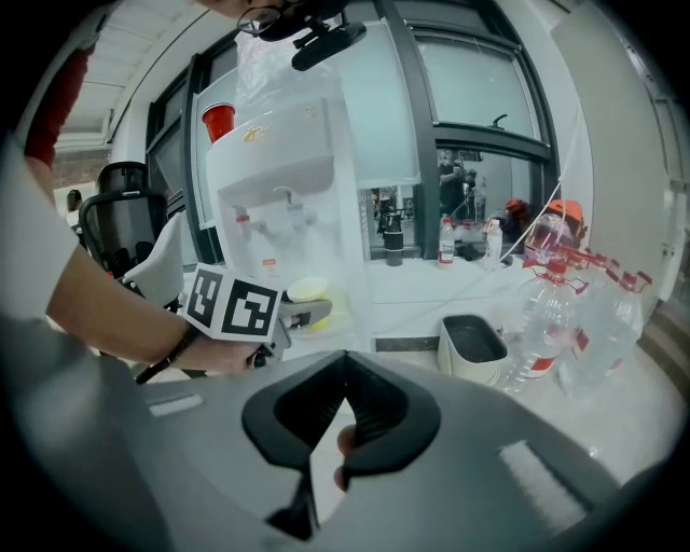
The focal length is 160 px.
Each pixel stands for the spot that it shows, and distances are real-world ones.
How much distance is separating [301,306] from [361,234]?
0.15m

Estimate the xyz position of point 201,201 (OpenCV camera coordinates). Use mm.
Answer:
(-1201, -581, 1014)

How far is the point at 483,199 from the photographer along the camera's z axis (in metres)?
0.89

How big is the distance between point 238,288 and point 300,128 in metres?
0.25

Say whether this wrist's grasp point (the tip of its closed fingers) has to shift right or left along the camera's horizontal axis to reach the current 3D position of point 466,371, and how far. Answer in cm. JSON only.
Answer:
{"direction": "right", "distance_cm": 38.6}

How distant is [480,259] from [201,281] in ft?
3.49

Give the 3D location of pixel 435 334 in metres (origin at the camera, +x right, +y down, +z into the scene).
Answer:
(0.397, 0.286, 0.660)

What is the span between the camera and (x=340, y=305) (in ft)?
1.08

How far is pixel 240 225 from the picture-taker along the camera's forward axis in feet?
0.84

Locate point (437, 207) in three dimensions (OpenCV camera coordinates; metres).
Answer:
(0.461, -0.328, 0.744)

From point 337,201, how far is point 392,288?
0.52 m

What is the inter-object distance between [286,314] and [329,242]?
15.5 cm

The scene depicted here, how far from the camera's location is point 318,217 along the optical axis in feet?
0.92

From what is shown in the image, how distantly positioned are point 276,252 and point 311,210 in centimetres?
11.4

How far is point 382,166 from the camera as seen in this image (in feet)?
2.61

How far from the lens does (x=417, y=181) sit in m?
0.77

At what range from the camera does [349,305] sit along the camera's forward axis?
0.32 m

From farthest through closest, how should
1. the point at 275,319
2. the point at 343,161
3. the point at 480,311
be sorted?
the point at 480,311 > the point at 343,161 > the point at 275,319

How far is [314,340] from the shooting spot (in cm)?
34.4

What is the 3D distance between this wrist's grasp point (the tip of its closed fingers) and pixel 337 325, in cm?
22.4

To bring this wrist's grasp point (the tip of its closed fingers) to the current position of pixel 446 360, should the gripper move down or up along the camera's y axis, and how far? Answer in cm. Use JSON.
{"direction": "down", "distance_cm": 27.9}

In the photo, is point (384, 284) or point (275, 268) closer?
point (275, 268)

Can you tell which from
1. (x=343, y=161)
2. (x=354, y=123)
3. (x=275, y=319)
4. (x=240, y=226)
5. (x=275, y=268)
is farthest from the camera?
(x=354, y=123)

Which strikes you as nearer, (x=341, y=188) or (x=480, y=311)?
(x=341, y=188)

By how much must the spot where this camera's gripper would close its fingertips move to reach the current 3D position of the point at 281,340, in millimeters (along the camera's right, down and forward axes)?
(-69, 27, 68)

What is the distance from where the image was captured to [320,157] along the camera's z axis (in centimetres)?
21.7

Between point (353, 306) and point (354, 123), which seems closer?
point (353, 306)
